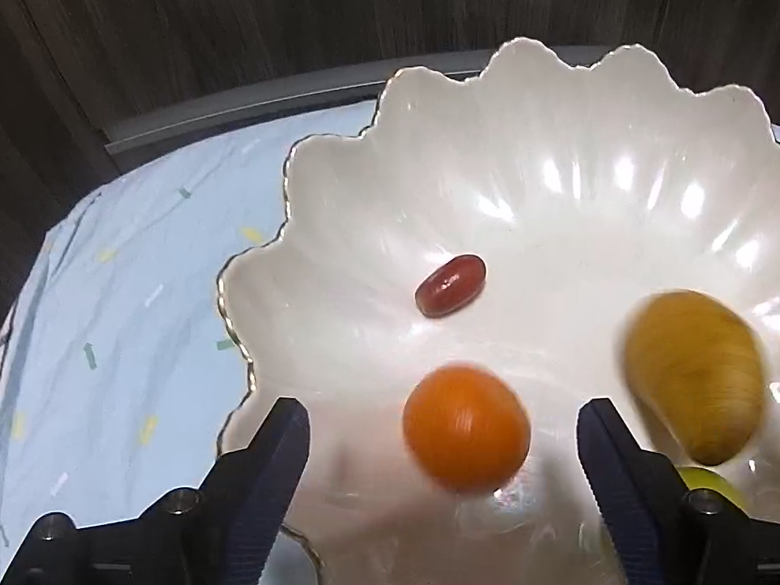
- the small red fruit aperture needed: 21mm
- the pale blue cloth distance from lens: 227mm
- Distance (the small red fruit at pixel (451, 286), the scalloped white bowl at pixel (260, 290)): 79mm
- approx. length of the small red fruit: 34mm
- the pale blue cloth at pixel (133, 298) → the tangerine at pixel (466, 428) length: 197mm
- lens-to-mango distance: 155mm
